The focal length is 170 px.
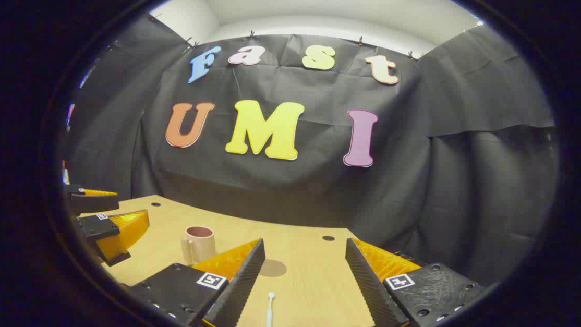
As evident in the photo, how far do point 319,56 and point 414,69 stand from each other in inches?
25.90

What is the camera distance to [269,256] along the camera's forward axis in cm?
44.1

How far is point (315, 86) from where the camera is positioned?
82.0cm

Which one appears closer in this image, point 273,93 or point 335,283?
point 335,283

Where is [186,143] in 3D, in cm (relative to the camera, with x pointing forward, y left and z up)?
(79.3, 58.0, 12.9)

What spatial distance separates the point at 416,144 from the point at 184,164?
1243mm

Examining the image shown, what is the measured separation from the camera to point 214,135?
80.2 centimetres

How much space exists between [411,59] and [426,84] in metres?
0.300

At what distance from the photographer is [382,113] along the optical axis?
73.5cm

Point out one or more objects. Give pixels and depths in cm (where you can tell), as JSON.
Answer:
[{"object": "coaster", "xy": [272, 268], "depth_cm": 37.4}, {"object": "toothbrush", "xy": [269, 318]}]

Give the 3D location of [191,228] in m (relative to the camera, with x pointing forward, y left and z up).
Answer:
(0.387, 0.293, -0.208)

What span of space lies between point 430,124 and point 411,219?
0.599 m

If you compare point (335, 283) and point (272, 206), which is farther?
point (272, 206)

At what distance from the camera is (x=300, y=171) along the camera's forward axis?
77.4 cm

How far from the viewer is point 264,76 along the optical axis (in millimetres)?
834

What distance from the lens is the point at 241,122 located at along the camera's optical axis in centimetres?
80.8

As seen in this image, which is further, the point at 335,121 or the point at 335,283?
the point at 335,121

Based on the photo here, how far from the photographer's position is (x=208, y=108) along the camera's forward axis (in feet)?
2.685
